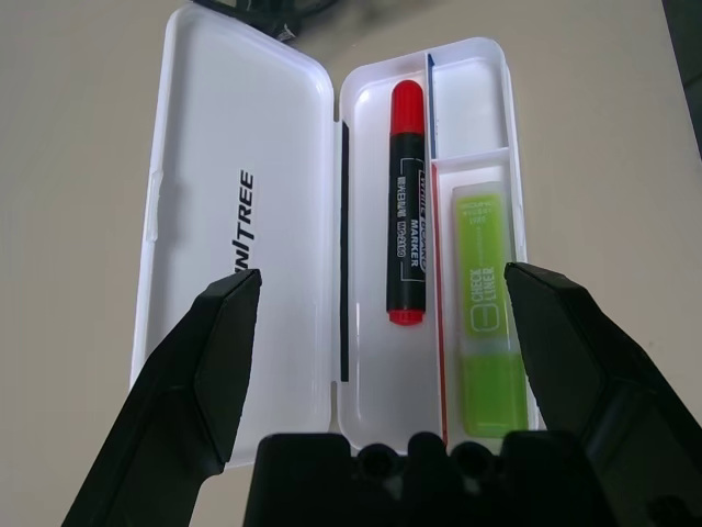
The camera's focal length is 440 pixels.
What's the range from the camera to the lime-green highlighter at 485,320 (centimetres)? Roughly 18.4 cm.
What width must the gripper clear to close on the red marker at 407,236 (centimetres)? Somewhere near 1.7 cm.
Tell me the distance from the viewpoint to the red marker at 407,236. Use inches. 8.0 in, roughly.
